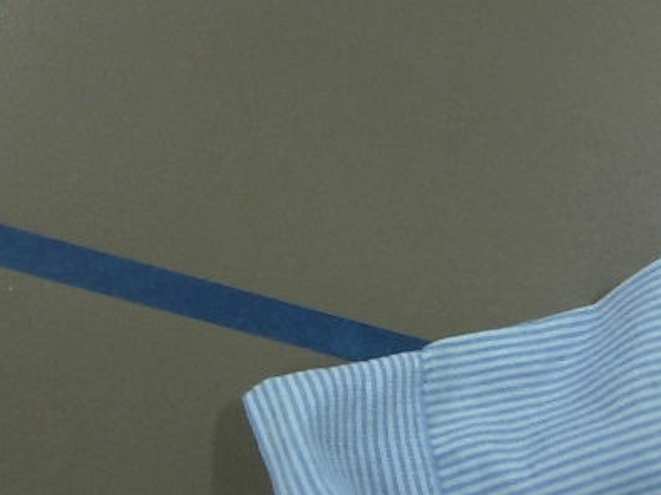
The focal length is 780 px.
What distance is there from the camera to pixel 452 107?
0.217 meters

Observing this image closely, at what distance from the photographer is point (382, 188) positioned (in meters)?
0.205

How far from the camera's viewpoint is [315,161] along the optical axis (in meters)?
0.205

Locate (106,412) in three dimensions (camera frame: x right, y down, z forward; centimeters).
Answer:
(-5.0, 3.7, 17.6)

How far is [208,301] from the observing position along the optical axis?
188mm

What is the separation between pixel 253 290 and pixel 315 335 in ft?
0.061

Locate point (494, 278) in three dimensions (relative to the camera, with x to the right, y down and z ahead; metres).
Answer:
(0.042, 0.008, 0.201)

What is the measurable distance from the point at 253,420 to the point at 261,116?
0.265 ft

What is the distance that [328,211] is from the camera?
0.658 ft

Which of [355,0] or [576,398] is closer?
[576,398]

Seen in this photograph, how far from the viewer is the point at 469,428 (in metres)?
0.179

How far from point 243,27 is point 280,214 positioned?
0.058 metres

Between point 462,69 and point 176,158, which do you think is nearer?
point 176,158

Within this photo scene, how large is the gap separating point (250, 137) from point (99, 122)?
0.039 meters

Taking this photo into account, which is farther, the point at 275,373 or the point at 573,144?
the point at 573,144

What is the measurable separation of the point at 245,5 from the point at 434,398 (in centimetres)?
12.1

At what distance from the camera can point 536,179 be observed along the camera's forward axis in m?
0.213

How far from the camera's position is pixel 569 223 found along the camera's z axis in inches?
8.25

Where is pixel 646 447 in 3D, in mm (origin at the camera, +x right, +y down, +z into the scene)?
(73, 46, 180)

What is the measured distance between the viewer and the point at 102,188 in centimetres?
19.4

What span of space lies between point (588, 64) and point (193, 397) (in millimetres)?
149
